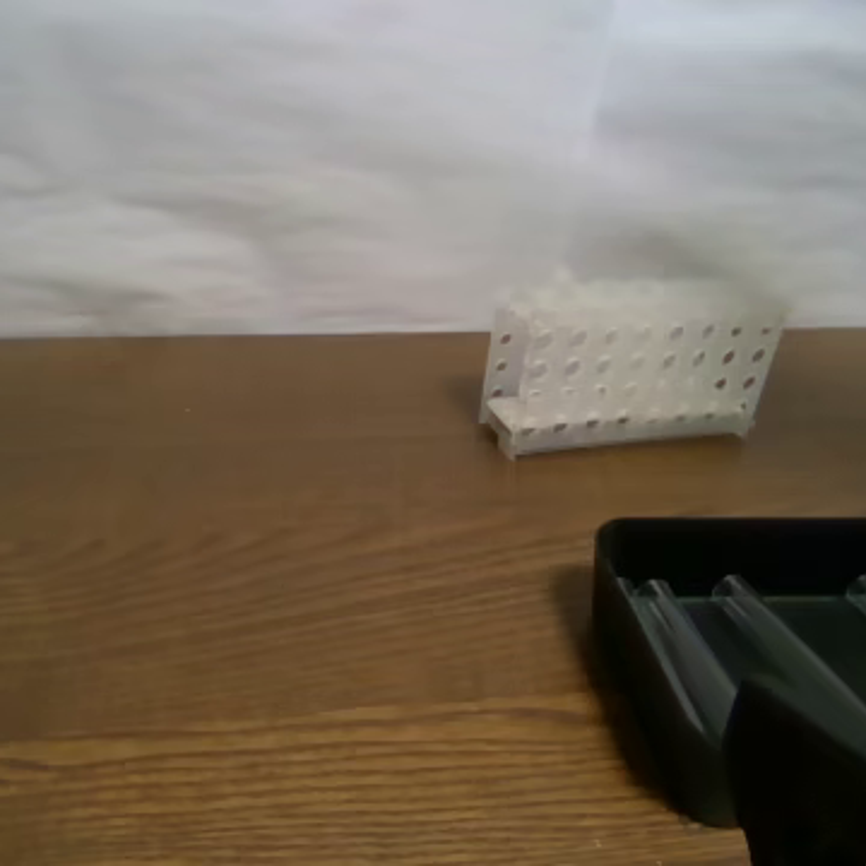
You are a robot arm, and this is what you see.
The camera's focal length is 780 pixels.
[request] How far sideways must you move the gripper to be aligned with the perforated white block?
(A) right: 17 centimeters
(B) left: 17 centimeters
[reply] (A) right: 17 centimeters
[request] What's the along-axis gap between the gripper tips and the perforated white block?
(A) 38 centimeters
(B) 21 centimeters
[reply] (A) 38 centimeters
